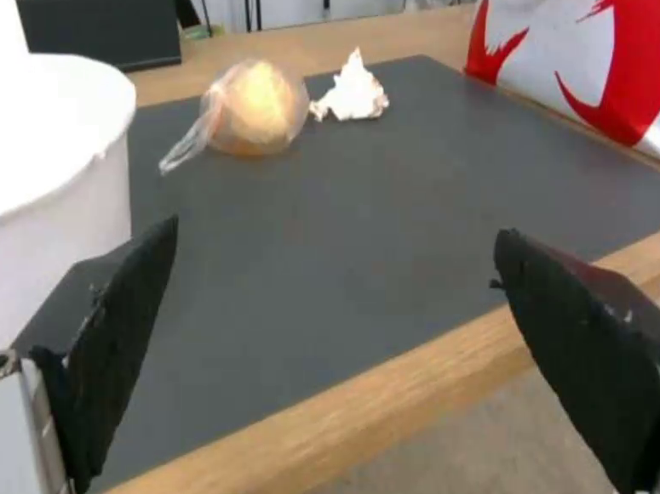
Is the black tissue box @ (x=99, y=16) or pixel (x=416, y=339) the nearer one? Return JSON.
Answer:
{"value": "pixel (x=416, y=339)"}
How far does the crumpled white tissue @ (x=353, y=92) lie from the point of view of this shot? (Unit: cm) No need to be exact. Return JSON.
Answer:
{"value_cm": 48}
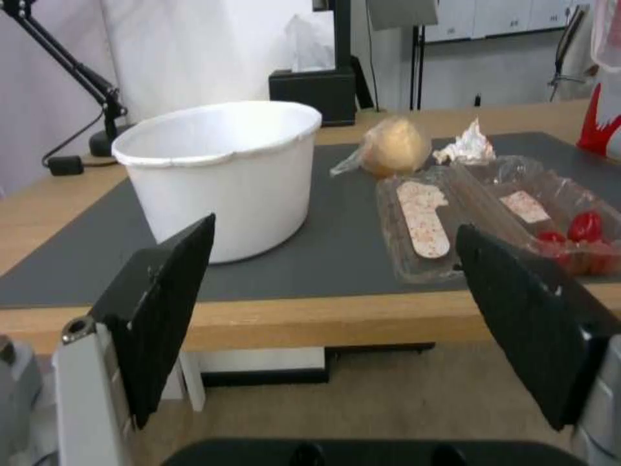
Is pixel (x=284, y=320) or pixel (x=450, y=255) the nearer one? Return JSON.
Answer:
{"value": "pixel (x=284, y=320)"}
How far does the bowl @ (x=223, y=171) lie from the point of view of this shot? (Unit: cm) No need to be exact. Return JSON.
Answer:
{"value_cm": 28}
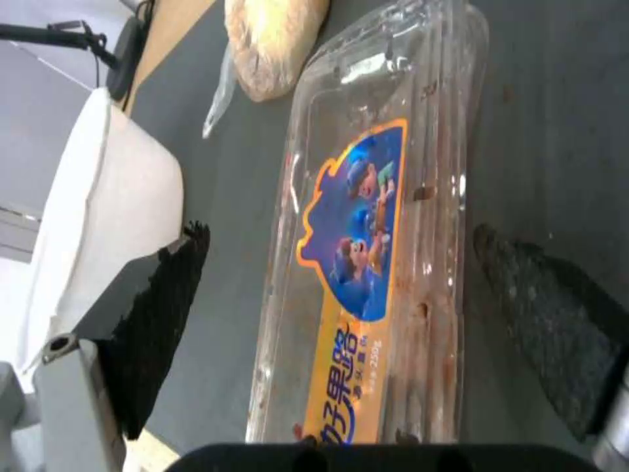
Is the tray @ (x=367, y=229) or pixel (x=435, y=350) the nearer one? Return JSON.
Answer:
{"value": "pixel (x=435, y=350)"}
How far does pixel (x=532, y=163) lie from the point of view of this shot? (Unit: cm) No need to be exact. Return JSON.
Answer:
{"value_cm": 14}
